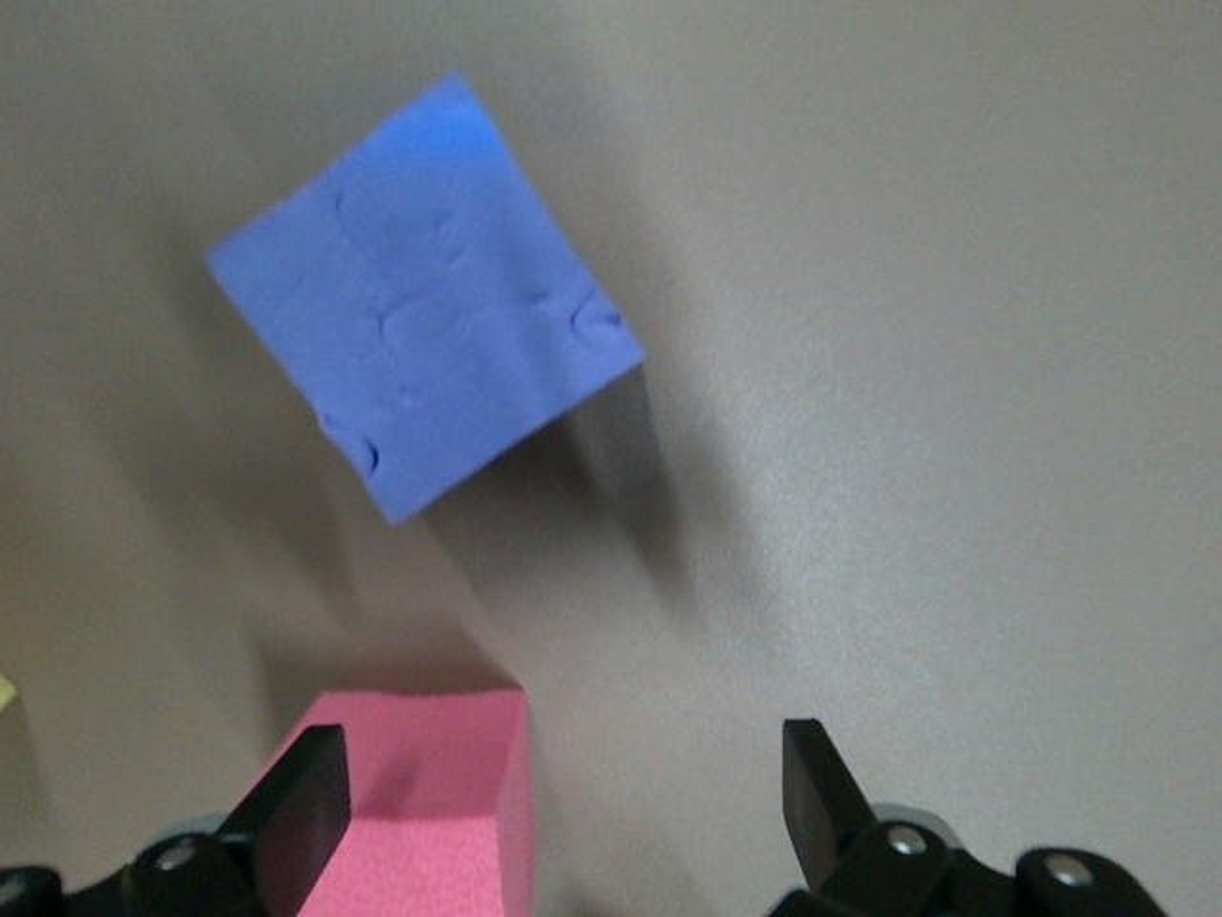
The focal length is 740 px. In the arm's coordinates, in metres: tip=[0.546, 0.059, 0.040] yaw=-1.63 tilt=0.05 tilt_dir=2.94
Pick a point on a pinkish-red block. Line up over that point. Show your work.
Pinkish-red block: pixel (430, 801)
Going straight down, the gripper lands at: (577, 646)
Error right in the picture ~ -0.030 m
Error up in the picture ~ -0.014 m
Picture right, in the arm's axes = (cos(yaw), sin(yaw)) = (cos(-1.63), sin(-1.63)) = (-0.059, -0.998)
Picture up, in the arm's axes = (-sin(yaw), cos(yaw)) = (0.998, -0.059)
Move = error right * picture right + error up * picture up = -0.030 * (-0.059, -0.998) + (-0.014) * (0.998, -0.059) = (-0.012, 0.031) m
Goal = tip + move = (0.546, 0.059) + (-0.012, 0.031) = (0.534, 0.090) m
Length of the move = sqrt((-0.012)**2 + 0.031**2) = 0.033 m
Lined up before moving (within 0.02 m)? 0.033 >= 0.02, so no
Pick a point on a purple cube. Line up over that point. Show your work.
Purple cube: pixel (422, 321)
Going straight down, the gripper lands at: (577, 646)
Error right in the picture ~ -0.025 m
Error up in the picture ~ 0.089 m
Picture right, in the arm's axes = (cos(yaw), sin(yaw)) = (cos(-1.63), sin(-1.63)) = (-0.059, -0.998)
Picture up, in the arm's axes = (-sin(yaw), cos(yaw)) = (0.998, -0.059)
Move = error right * picture right + error up * picture up = -0.025 * (-0.059, -0.998) + 0.089 * (0.998, -0.059) = (0.090, 0.020) m
Goal = tip + move = (0.546, 0.059) + (0.090, 0.020) = (0.636, 0.079) m
Length of the move = sqrt(0.090**2 + 0.020**2) = 0.092 m
Lined up before moving (within 0.02 m)? 0.092 >= 0.02, so no
